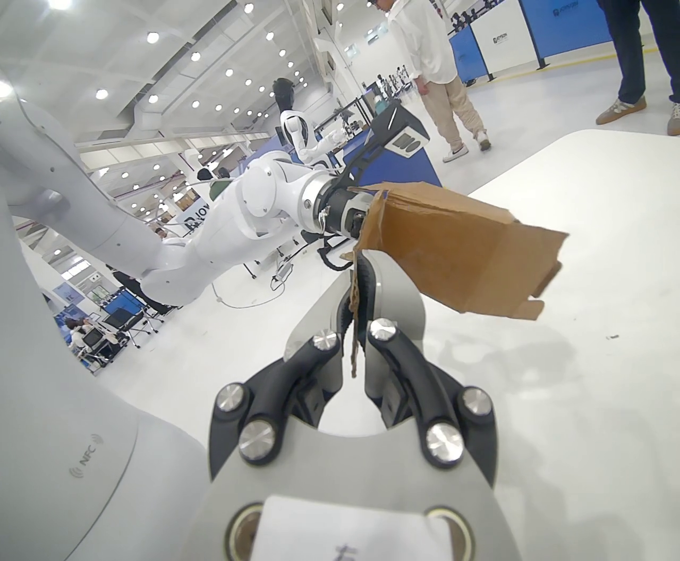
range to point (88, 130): 446 centimetres.
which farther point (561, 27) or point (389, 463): Point (561, 27).
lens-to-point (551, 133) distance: 204 centimetres.
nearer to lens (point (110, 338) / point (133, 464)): Point (133, 464).
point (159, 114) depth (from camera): 538 centimetres.
